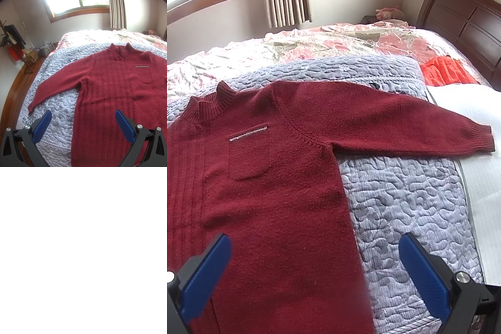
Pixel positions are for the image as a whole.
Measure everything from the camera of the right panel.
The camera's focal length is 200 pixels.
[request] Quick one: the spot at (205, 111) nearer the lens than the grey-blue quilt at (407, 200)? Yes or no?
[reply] no
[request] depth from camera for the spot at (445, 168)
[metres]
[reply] 0.376 metres
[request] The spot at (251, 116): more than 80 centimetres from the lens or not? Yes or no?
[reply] no
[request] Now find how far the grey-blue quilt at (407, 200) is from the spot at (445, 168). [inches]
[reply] 4.8 inches
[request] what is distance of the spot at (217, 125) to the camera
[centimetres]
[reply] 39.3 centimetres
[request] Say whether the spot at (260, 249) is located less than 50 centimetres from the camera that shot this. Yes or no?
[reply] yes
